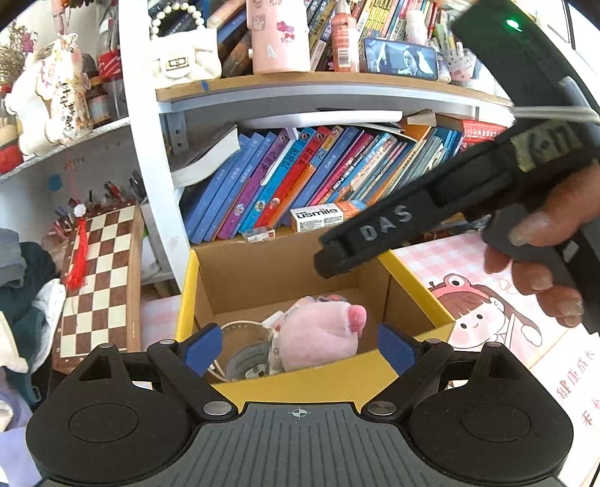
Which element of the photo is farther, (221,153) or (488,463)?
(221,153)

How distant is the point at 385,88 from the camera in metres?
0.48

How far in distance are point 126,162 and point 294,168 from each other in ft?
1.42

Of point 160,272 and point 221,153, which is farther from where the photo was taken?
point 160,272

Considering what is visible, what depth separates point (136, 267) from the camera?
0.39 metres

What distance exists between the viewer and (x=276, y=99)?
57.4cm

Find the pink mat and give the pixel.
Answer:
(574, 390)

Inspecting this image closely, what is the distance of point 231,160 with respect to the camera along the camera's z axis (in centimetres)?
46.6

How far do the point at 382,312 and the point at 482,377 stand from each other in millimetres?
303

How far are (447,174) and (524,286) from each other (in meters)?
0.08

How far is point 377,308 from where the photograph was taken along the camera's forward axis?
38.0 centimetres

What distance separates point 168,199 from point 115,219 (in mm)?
124

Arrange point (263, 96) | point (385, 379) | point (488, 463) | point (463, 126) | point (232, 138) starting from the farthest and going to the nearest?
point (463, 126) > point (263, 96) > point (232, 138) > point (385, 379) > point (488, 463)

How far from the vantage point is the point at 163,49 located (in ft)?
0.91

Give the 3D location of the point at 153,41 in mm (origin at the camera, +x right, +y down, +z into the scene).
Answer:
(-212, -313, 267)

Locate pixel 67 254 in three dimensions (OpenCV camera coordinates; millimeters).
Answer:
(-406, -7, 360)

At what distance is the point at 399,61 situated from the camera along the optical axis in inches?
15.08

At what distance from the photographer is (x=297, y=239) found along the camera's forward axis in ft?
1.25
